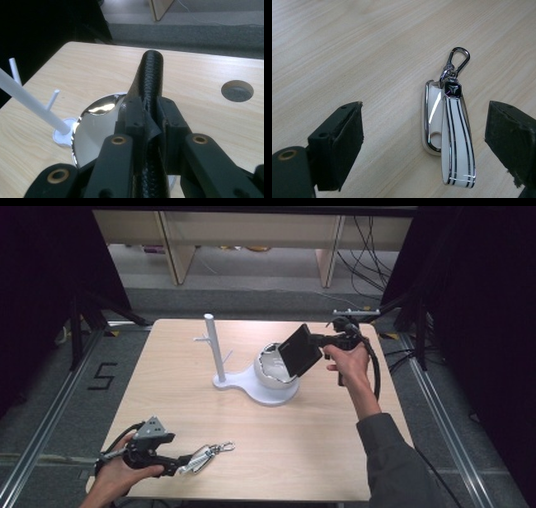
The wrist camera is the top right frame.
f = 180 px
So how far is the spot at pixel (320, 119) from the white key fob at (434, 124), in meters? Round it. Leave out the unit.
0.10
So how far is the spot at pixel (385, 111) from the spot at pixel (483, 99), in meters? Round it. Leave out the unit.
0.10
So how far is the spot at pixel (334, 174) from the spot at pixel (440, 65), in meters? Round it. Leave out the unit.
0.15
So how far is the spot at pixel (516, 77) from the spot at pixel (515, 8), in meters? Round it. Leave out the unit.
0.12
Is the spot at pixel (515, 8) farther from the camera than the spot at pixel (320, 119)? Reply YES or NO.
YES
